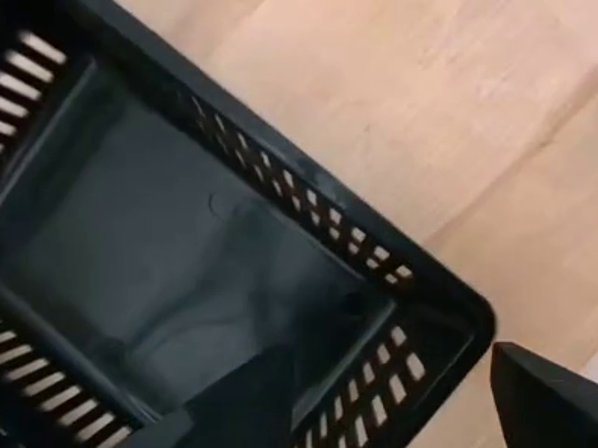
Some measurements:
Input: Which side would I find the black slotted basket at 88,242 on relative to my fingers, left or right?
Output: Left
Input: In the direction the gripper is pointing, how far off is the black slotted basket at 88,242? Roughly is fine.
Output: 6 centimeters
Input: Need the vertical delta between the gripper's pointing axis and the black slotted basket at 88,242 in gripper coordinates. Roughly is fine.
Output: Up by 1 centimeter
